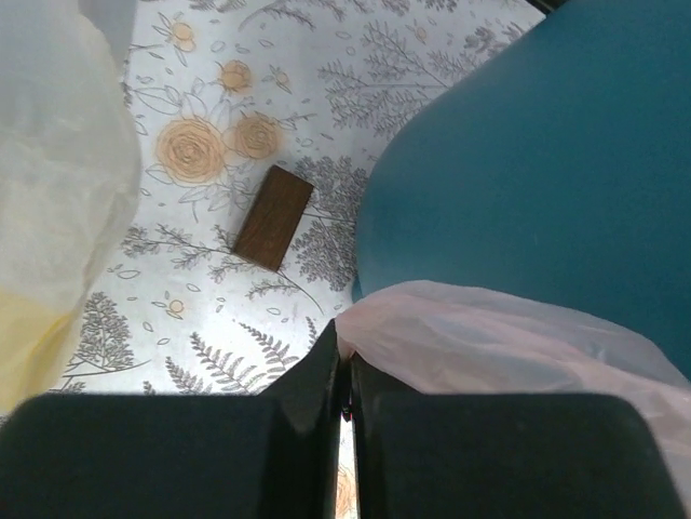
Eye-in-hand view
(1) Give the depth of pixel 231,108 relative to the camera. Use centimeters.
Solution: Estimated at 29.0 centimeters.
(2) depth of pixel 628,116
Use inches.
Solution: Looks like 5.2 inches.
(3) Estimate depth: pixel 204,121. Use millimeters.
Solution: Somewhere near 284 millimeters.
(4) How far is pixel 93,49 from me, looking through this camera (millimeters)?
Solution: 114 millimeters or so.
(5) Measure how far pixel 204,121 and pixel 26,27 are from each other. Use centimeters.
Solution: Estimated: 18.8 centimeters.
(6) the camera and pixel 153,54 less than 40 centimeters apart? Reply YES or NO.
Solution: YES
